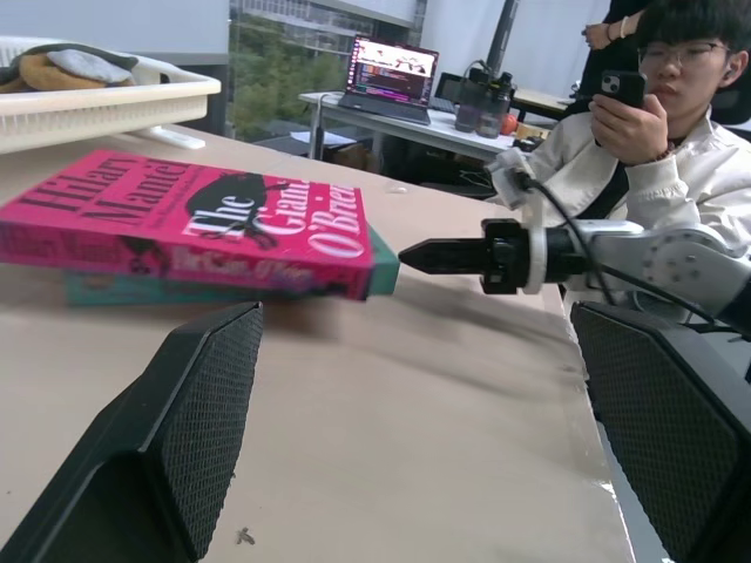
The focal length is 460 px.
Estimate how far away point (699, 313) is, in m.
0.333
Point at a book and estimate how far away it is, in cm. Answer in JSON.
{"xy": [188, 224], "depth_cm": 30.5}
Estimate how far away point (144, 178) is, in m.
0.359
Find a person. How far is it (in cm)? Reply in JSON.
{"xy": [657, 130], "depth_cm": 77.4}
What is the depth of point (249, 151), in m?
0.692
